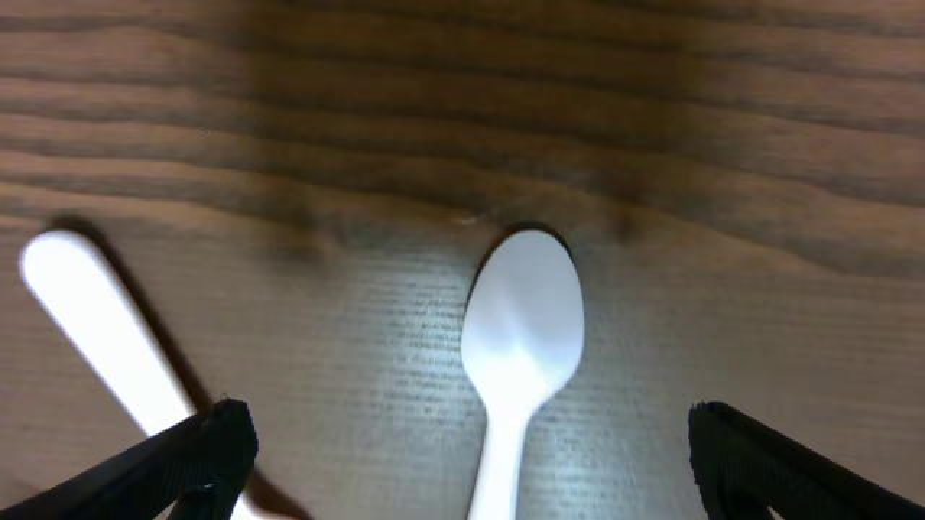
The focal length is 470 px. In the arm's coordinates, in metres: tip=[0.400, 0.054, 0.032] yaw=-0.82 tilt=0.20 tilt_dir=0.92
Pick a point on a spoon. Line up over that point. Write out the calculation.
Spoon: at (522, 347)
Spot straight below the gripper: (466, 348)
Error right in the image ≈ 0.015 m
Error up in the image ≈ 0.001 m
Image right, in the arm's axes = (cos(yaw), sin(yaw)) = (cos(-0.82), sin(-0.82)) = (0.682, -0.731)
Image up, in the arm's axes = (-sin(yaw), cos(yaw)) = (0.731, 0.682)
Move = error right × image right + error up × image up = 0.015 × (0.682, -0.731) + 0.001 × (0.731, 0.682) = (0.011, -0.010) m
Goal = tip + move = (0.400, 0.054) + (0.011, -0.010) = (0.411, 0.044) m
Length of the move = √(0.011² + (-0.010)²) = 0.015 m
Lined up to begin with (within 0.02 m)? 0.015 < 0.02, so yes
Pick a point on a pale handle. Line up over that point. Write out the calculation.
Pale handle: at (502, 454)
Spot straight below the gripper: (466, 348)
Error right in the image ≈ 0.011 m
Error up in the image ≈ -0.039 m
Image right, in the arm's axes = (cos(yaw), sin(yaw)) = (cos(-0.82), sin(-0.82)) = (0.682, -0.731)
Image up, in the arm's axes = (-sin(yaw), cos(yaw)) = (0.731, 0.682)
Move = error right × image right + error up × image up = 0.011 × (0.682, -0.731) + (-0.039) × (0.731, 0.682) = (-0.021, -0.035) m
Goal = tip + move = (0.400, 0.054) + (-0.021, -0.035) = (0.379, 0.019) m
Length of the move = √((-0.021)² + (-0.035)²) = 0.041 m
Lined up to begin with (within 0.02 m)? 0.041 ≥ 0.02, so no
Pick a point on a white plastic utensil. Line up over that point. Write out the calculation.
White plastic utensil: at (72, 280)
Spot straight below the gripper: (466, 348)
Error right in the image ≈ -0.112 m
Error up in the image ≈ 0.017 m
Image right, in the arm's axes = (cos(yaw), sin(yaw)) = (cos(-0.82), sin(-0.82)) = (0.682, -0.731)
Image up, in the arm's axes = (-sin(yaw), cos(yaw)) = (0.731, 0.682)
Move = error right × image right + error up × image up = -0.112 × (0.682, -0.731) + 0.017 × (0.731, 0.682) = (-0.064, 0.093) m
Goal = tip + move = (0.400, 0.054) + (-0.064, 0.093) = (0.336, 0.147) m
Length of the move = √((-0.064)² + 0.093²) = 0.113 m
Lined up to begin with (within 0.02 m)? 0.113 ≥ 0.02, so no
